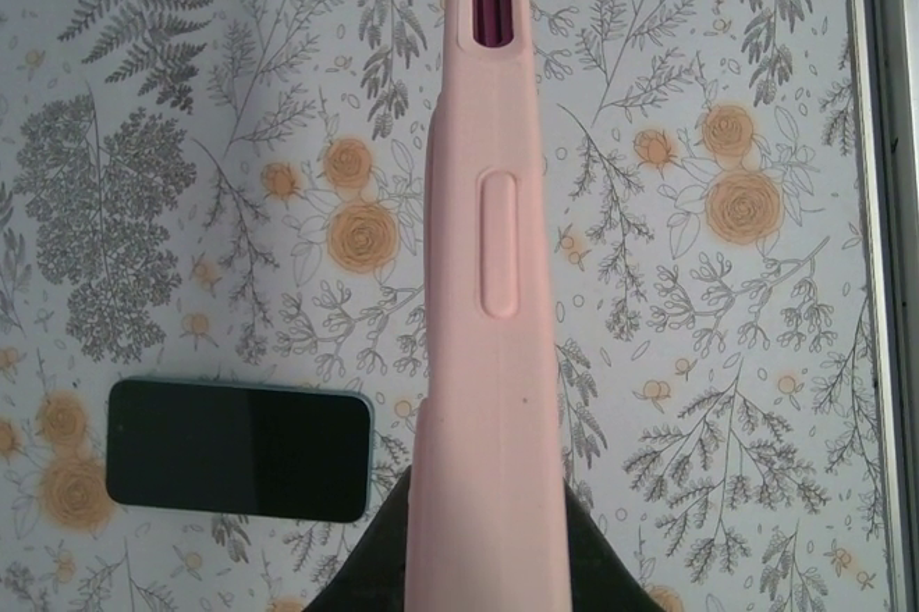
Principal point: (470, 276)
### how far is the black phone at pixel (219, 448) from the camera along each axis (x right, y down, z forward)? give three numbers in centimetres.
(-13.6, 9.4, 32.6)

